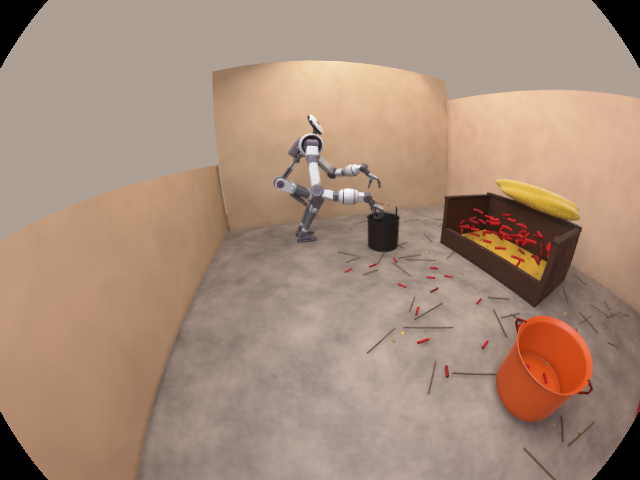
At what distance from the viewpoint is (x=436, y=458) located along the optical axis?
16.75 inches

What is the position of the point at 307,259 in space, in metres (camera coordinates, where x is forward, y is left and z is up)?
(2.004, 0.115, -0.179)

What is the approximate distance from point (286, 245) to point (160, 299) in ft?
4.80

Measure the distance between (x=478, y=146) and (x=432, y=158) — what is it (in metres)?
0.84

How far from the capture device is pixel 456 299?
1264 mm

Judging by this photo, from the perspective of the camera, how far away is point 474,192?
108.55 inches

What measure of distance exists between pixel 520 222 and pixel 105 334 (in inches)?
126.40

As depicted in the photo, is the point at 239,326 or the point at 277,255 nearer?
the point at 239,326

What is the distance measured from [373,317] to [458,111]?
3.46 metres

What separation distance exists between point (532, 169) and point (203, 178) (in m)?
3.86

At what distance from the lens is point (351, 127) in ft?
8.98

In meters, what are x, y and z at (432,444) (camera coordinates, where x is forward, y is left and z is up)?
(0.487, -0.426, -0.774)

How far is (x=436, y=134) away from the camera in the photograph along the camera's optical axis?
9.805 feet

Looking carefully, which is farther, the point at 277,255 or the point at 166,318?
the point at 277,255

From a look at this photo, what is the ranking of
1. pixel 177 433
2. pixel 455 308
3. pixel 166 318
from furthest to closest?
1. pixel 455 308
2. pixel 166 318
3. pixel 177 433

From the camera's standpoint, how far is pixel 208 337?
112.0cm

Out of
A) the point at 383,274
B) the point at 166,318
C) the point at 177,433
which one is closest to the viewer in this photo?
the point at 177,433

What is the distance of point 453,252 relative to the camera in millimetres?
1859

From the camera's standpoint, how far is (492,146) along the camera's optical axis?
2.19m

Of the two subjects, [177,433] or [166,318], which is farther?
[166,318]

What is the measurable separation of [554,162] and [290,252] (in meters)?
3.19

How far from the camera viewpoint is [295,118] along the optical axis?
255.8 centimetres

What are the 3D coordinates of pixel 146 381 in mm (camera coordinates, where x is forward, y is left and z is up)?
(661, 841, -686)
